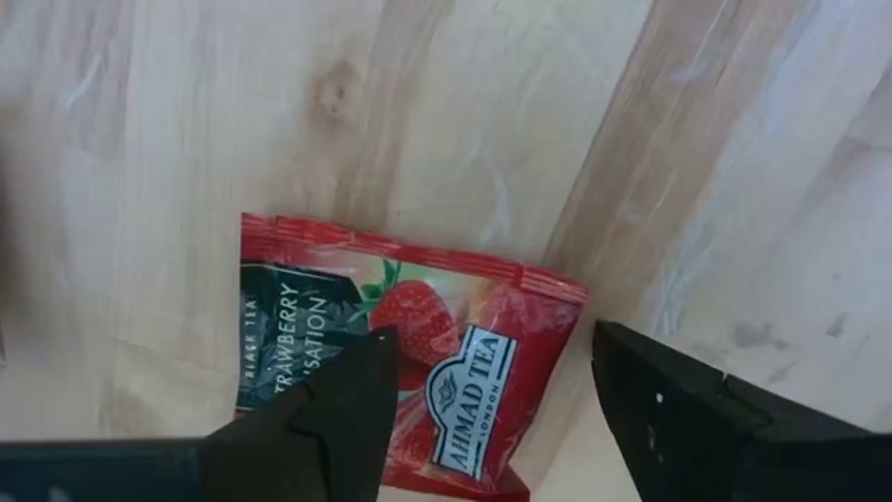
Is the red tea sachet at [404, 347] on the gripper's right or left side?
Left
